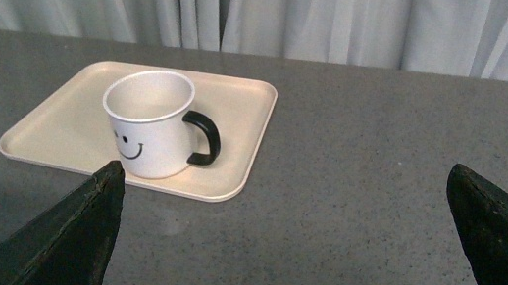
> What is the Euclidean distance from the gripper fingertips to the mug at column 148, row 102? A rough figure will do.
About 0.39 m.
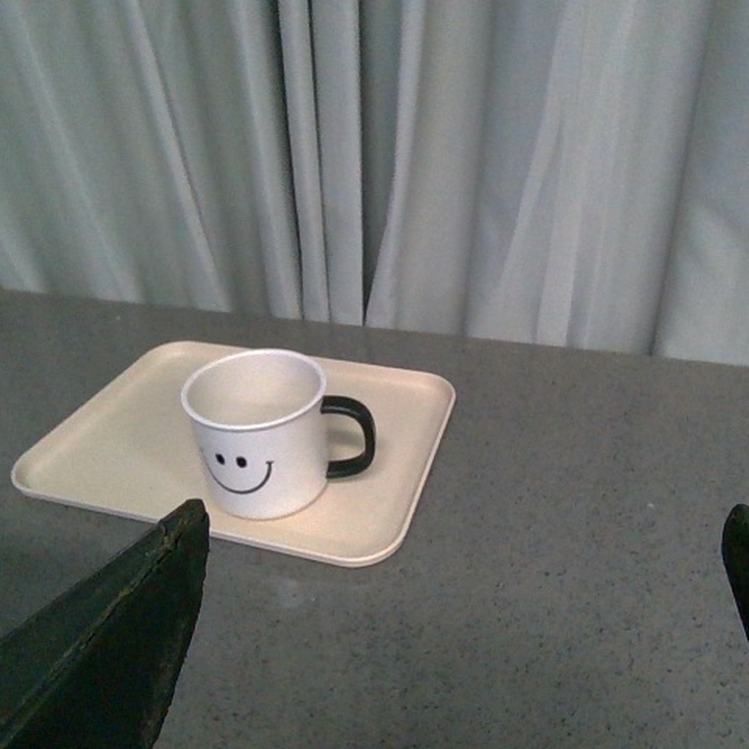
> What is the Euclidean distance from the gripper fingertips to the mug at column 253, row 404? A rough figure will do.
About 0.39 m.
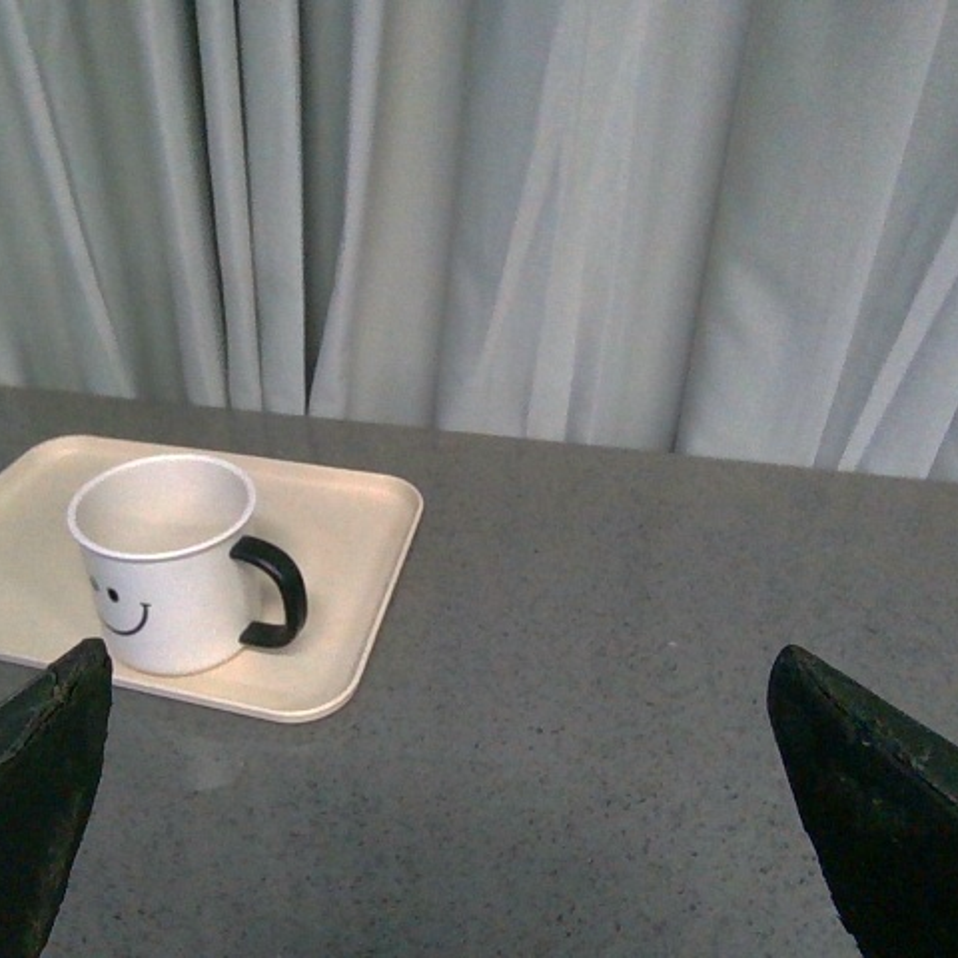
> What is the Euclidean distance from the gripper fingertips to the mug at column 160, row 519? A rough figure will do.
About 0.39 m.
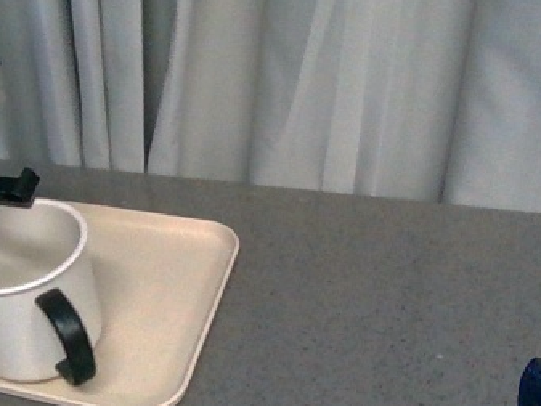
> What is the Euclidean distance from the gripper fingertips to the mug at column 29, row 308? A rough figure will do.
About 0.31 m.
